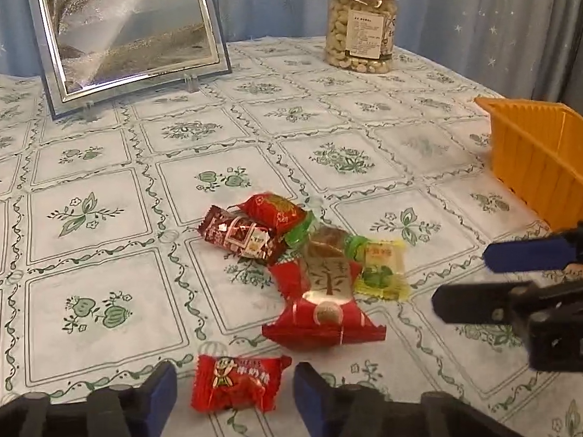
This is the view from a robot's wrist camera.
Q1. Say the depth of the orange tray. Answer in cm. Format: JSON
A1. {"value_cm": 23.3}

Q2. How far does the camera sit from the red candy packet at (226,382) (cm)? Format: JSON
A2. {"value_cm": 15.1}

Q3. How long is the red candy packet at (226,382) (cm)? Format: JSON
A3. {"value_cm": 3.4}

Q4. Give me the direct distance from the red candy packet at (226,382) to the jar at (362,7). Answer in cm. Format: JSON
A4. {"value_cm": 50.0}

